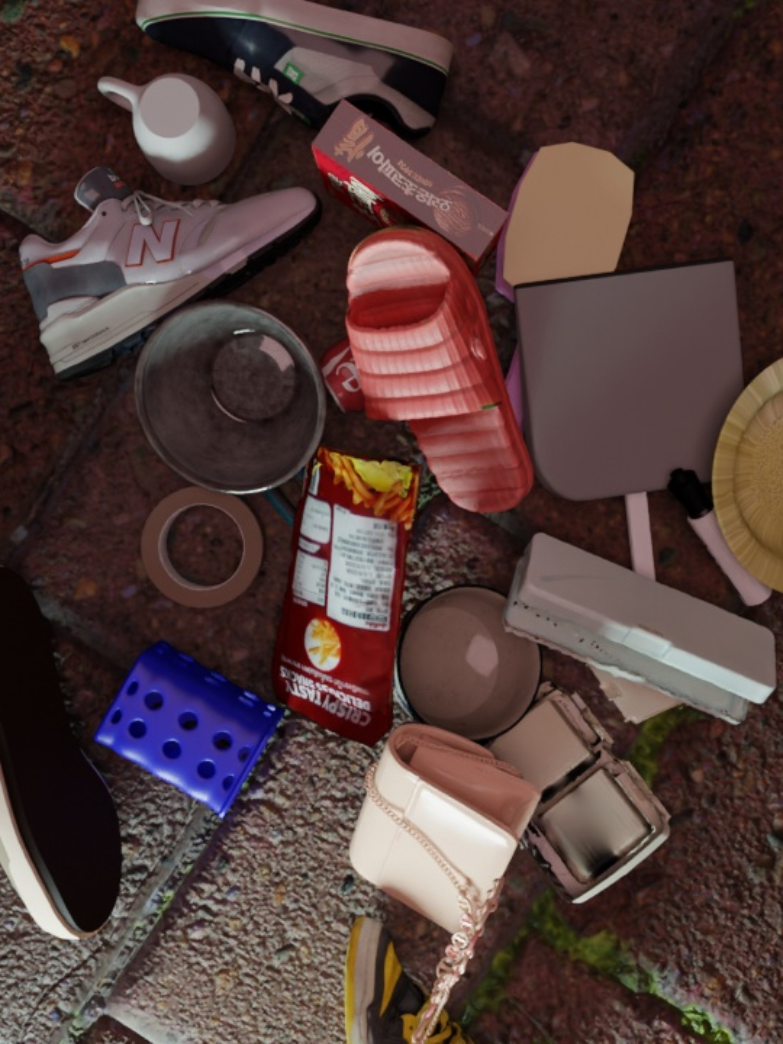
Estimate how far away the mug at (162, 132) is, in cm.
98.3
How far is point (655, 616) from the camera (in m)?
0.936
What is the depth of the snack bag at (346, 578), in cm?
97.3
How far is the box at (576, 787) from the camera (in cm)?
99.5
